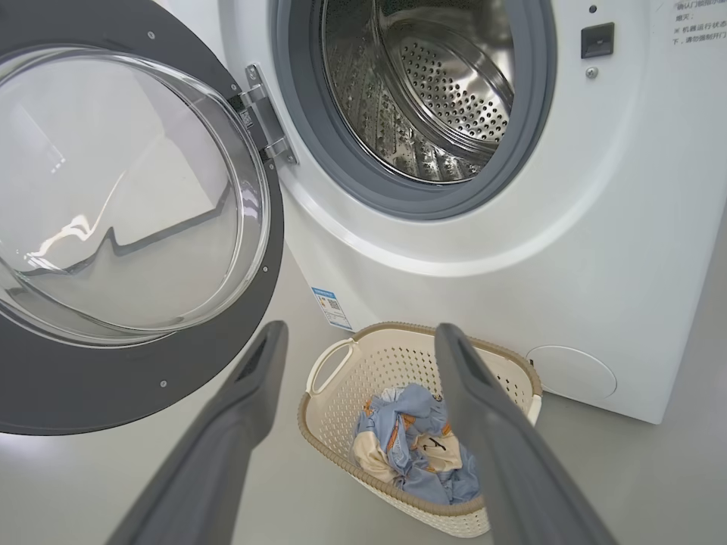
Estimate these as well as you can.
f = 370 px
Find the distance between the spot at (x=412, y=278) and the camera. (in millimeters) That's 518 millimetres.
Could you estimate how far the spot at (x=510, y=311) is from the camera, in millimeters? About 451 millimetres.
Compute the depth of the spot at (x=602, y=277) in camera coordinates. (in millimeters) The depth is 353 millimetres.
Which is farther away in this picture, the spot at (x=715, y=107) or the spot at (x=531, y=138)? Farther: the spot at (x=531, y=138)
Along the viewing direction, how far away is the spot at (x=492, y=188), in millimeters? The spot at (x=492, y=188) sits about 378 millimetres away.
